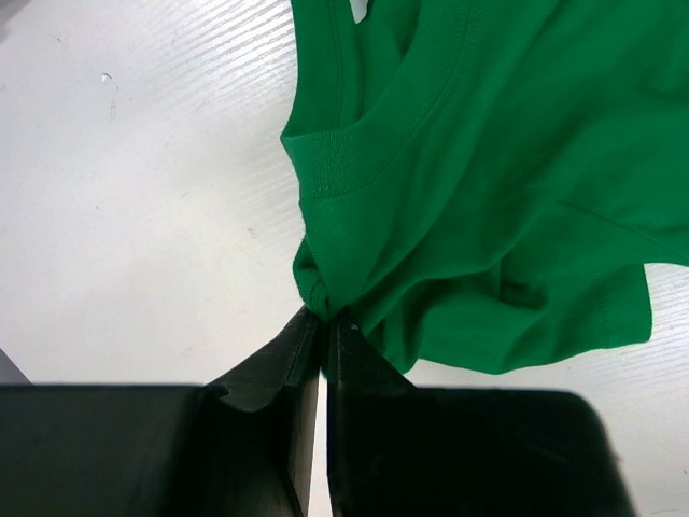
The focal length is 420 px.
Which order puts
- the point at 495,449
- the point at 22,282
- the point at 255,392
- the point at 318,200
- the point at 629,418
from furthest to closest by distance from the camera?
the point at 22,282 → the point at 629,418 → the point at 318,200 → the point at 255,392 → the point at 495,449

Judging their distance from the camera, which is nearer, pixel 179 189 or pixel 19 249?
pixel 179 189

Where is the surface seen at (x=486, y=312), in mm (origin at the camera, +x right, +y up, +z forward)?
(73, -24, 209)

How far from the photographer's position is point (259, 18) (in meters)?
0.191

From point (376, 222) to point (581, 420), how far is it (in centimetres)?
13.4

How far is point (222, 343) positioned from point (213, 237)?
7.2cm

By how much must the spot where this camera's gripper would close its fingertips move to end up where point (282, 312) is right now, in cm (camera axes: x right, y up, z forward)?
(-2.9, -1.2, 10.4)

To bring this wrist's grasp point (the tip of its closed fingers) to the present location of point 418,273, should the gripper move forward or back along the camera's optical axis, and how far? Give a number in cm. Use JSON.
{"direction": "forward", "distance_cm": 5.1}

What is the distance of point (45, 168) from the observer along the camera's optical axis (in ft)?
0.780

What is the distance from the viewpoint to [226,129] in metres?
0.214

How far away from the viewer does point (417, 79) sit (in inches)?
6.77

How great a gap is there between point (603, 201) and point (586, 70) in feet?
0.191

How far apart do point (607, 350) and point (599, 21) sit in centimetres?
16.6

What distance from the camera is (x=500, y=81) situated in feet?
0.575

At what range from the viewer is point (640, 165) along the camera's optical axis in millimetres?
185

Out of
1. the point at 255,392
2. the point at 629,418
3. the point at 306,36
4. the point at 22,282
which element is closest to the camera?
the point at 255,392

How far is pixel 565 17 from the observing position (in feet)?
0.555

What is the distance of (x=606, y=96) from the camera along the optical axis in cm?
18.1

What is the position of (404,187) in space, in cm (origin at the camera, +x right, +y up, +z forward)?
(2.7, 3.3, 17.8)

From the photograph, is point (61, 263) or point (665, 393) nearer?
point (665, 393)

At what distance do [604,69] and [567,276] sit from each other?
94mm

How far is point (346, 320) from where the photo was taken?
124 millimetres

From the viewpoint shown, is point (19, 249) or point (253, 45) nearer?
point (253, 45)

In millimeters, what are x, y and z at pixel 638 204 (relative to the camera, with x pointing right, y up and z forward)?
(137, 28, 190)

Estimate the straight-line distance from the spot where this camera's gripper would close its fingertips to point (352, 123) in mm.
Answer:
88

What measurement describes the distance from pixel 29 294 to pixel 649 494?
16.83 inches

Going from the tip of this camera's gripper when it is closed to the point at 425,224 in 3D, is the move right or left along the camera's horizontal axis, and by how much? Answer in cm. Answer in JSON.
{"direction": "right", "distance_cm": 4.3}
